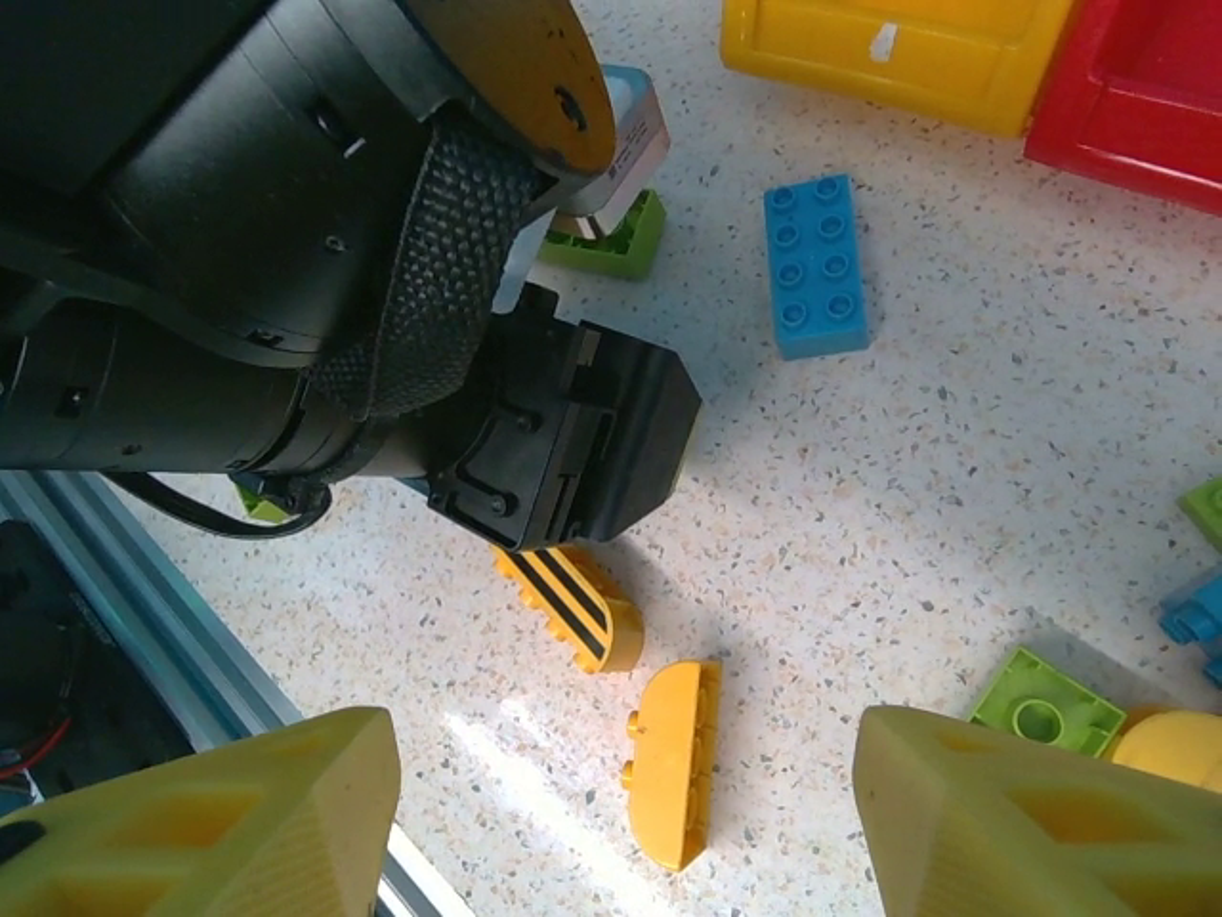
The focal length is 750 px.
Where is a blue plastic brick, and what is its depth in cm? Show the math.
Position in the image: (821, 319)
Edges: (803, 183), (825, 354)
Apparent size = √((825 - 803)² + (354 - 183)²) = 172 px
Real size ≈ 6.6 cm
Depth = focal length · real size / apparent size = 750 · 6.6 / 172 = 28.8 cm
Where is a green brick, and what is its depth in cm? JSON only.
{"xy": [1033, 702], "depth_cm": 21.2}
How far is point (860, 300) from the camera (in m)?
0.26
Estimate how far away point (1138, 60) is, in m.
0.26
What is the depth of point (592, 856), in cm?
26.6
